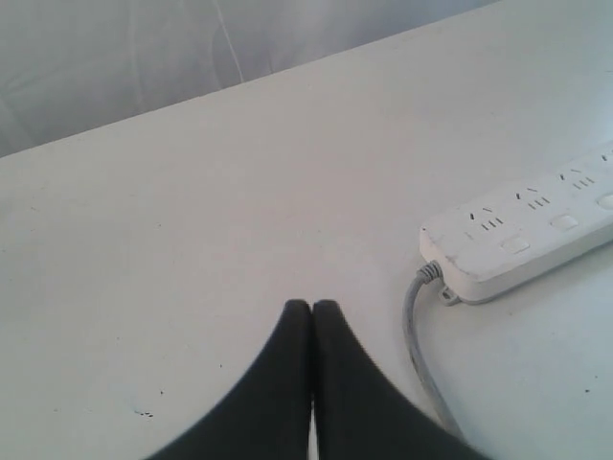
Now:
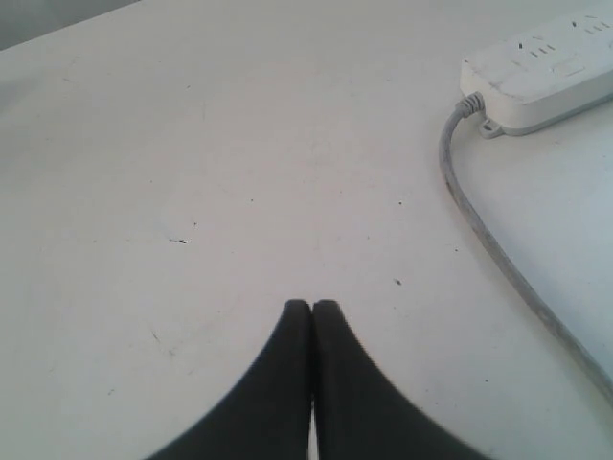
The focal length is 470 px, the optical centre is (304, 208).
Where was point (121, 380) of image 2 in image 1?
out of view
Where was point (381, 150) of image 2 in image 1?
[348, 313]
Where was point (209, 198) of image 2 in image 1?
[177, 363]
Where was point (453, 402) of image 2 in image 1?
out of view
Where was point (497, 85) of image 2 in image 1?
[453, 259]
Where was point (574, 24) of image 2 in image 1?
[518, 196]
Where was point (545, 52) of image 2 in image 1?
[494, 225]
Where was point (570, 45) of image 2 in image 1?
[516, 220]
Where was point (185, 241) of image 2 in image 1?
[151, 415]
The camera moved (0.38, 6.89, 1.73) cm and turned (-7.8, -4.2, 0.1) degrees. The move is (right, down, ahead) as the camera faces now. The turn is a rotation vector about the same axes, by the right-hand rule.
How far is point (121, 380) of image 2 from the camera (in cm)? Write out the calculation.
In image 1: out of view, so can't triangulate
Estimated depth ≈ 25.0 cm
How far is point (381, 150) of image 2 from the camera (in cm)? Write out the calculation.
In image 1: (348, 313)
Lens distortion: small
With the camera's turn undone = (348, 313) rotated by (7.8, 4.2, -0.1) degrees = (382, 248)
Disparity in y = 248 − 150 = 98 px
Pixels from centre = 248 − 208 = 40 px
Depth = (focal length × move down − pixels from centre × move ahead) ÷ disparity = (470 × 6.89 − 40 × 1.73) ÷ 98 = (3238.3 − 69.2) ÷ 98 = 3169.1 ÷ 98 = 32.3 cm
